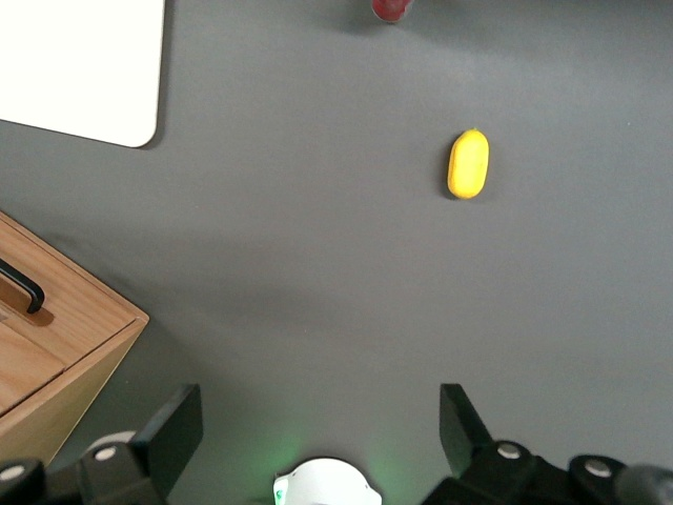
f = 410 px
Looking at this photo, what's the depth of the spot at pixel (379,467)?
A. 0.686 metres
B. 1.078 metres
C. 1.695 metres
A. 0.686 metres
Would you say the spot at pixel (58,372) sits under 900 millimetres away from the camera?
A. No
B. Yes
B. Yes
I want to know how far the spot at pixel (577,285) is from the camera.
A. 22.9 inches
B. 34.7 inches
A. 22.9 inches
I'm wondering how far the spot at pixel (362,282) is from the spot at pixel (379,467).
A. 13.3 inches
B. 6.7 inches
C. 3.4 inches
A. 13.3 inches
